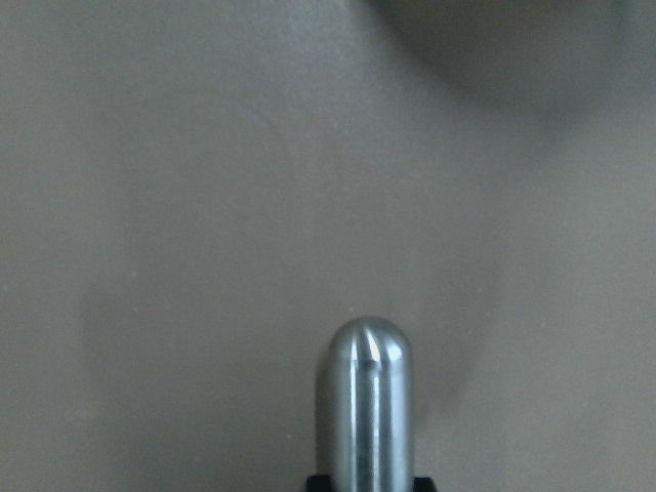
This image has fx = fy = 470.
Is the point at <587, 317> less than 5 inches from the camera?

Nope

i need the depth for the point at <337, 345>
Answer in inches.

6.1 inches

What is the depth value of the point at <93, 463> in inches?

6.1 inches

